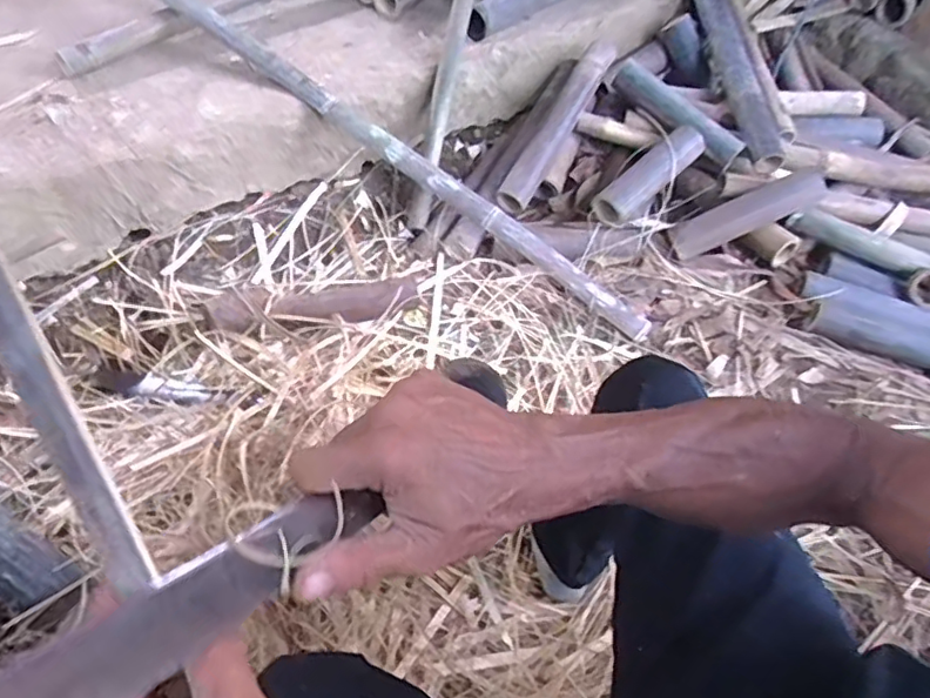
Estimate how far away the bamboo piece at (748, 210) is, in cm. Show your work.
Endpoints: (672, 245), (824, 179)
True span ≈ 37.7 cm
Span in the image = √((824 - 672)² + (245 - 179)²) = 166 px
Focal length ≈ 660 px
Distance from the camera = focal length · true span / span in the image = 660 · 37.7 / 166 = 149.9 cm
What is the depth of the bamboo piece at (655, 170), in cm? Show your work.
Endpoints: (599, 220), (699, 134)
True span ≈ 30.1 cm
Span in the image = √((699 - 599)² + (220 - 134)²) = 132 px
Distance from the camera = focal length · true span / span in the image = 660 · 30.1 / 132 = 150.5 cm
